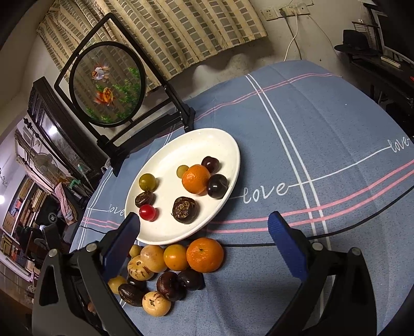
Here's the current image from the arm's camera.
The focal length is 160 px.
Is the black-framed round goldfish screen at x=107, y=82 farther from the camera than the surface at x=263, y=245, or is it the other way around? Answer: The black-framed round goldfish screen at x=107, y=82
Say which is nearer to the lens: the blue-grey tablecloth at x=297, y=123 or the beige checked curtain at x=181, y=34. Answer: The blue-grey tablecloth
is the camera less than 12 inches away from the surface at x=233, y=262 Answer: Yes
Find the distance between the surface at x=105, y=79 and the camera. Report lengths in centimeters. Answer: 36.0 centimeters
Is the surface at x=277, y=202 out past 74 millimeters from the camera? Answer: Yes
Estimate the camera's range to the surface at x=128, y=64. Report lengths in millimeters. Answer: 339 millimeters
